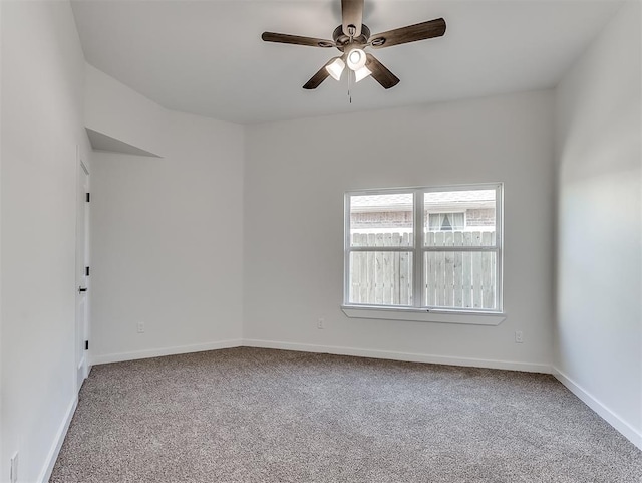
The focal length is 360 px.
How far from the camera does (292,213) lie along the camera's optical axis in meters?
4.36

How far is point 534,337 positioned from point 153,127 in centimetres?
455

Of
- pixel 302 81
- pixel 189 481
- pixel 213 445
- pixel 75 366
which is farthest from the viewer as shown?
pixel 302 81

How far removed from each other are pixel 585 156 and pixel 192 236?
3981 millimetres

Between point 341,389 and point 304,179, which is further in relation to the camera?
point 304,179

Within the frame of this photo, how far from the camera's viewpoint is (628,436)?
7.54ft

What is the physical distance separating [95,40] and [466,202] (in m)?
3.66

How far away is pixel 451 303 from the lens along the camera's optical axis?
152 inches

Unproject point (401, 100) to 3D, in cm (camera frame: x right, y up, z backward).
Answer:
(86, 150, -382)

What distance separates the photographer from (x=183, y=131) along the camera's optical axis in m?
4.23

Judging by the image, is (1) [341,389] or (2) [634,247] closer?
(2) [634,247]

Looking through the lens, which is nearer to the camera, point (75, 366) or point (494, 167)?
point (75, 366)

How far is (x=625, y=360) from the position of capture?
2.37 metres

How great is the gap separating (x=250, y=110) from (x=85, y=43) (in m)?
1.67

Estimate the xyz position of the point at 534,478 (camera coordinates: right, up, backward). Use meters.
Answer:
(1.13, -1.26, -1.90)

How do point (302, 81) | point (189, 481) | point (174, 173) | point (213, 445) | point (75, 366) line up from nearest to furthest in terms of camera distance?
point (189, 481), point (213, 445), point (75, 366), point (302, 81), point (174, 173)

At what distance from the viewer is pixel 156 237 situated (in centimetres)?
409

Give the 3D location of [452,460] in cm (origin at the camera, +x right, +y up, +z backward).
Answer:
(76, -125, -206)

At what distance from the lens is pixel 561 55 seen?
2.96m

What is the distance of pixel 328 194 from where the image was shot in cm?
424

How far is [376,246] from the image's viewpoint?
13.6 feet

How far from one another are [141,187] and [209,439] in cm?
286

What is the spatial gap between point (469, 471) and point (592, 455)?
823 millimetres
